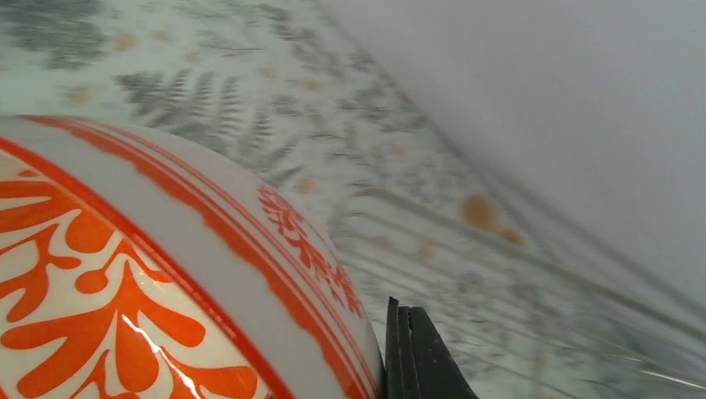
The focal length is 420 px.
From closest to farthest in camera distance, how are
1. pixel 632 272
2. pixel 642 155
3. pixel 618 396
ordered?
1. pixel 642 155
2. pixel 632 272
3. pixel 618 396

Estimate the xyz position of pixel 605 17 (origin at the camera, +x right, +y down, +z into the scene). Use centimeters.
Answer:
(14.8, -10.7, 24.3)

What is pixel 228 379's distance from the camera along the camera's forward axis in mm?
121

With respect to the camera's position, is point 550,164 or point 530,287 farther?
point 530,287

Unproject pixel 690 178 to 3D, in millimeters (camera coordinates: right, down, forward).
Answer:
(218, -14, 269)

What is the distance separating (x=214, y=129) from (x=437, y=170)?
0.657 ft

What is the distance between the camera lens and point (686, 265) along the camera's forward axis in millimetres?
312

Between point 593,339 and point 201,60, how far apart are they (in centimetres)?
42.9

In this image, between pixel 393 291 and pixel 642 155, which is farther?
pixel 393 291

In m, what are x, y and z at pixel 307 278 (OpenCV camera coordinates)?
(-0.007, 0.013, 0.067)

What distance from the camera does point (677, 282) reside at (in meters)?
0.33

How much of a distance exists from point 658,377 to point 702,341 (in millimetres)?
76

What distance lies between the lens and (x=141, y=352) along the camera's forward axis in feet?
0.40

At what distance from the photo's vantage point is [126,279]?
0.387 feet

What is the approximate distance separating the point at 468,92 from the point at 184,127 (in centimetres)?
23.2

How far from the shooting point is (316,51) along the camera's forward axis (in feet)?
1.27

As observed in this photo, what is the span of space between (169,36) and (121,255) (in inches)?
11.25

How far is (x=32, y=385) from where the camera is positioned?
0.356 feet

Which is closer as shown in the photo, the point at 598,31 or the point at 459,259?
the point at 598,31

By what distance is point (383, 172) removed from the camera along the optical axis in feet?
1.21

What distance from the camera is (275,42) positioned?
1.230 ft

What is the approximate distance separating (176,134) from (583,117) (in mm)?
299

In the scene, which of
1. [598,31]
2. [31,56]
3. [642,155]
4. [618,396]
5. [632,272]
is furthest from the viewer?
[618,396]
